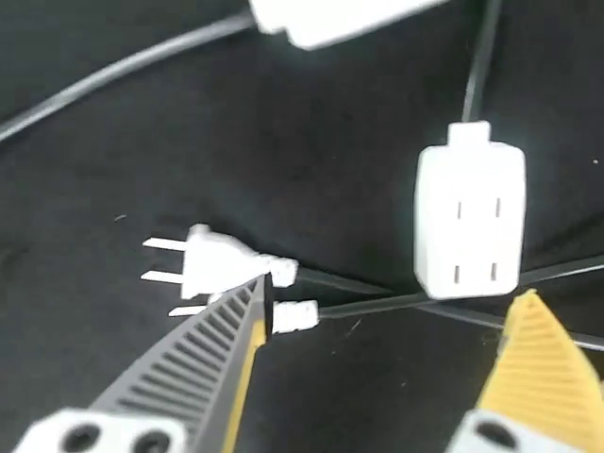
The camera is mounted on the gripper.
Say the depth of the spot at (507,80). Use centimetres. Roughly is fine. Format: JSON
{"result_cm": 14}
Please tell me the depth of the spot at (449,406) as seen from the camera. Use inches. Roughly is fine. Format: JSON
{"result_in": 7}
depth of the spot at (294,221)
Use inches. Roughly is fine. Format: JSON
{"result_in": 6}
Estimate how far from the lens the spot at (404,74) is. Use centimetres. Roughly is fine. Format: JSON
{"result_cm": 14}
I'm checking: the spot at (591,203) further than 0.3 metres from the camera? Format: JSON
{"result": false}
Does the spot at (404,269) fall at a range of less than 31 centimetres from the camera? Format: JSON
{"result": true}
